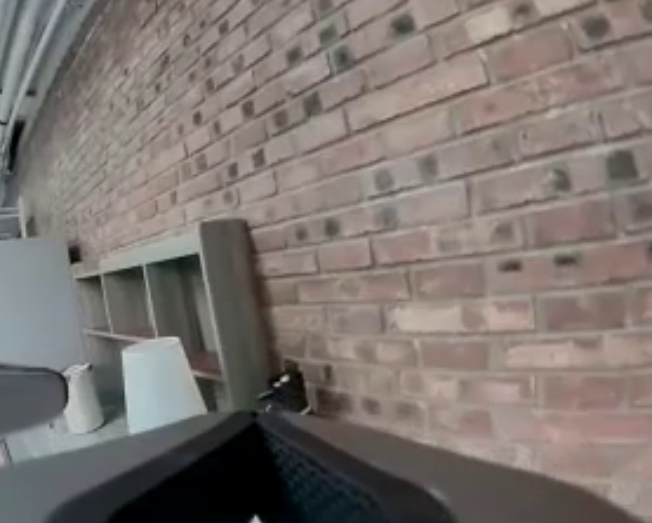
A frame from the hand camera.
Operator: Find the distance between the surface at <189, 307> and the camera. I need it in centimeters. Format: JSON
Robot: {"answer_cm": 88.7}
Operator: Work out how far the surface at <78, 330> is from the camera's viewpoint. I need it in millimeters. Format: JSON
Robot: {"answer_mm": 1397}
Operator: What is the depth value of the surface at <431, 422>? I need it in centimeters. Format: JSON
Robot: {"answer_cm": 58.2}
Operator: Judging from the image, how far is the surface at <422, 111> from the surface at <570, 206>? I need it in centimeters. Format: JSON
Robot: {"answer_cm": 24.5}
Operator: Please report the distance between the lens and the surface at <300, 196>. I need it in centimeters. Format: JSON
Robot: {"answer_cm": 67.2}
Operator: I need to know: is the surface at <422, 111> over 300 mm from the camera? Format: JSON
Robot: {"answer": true}
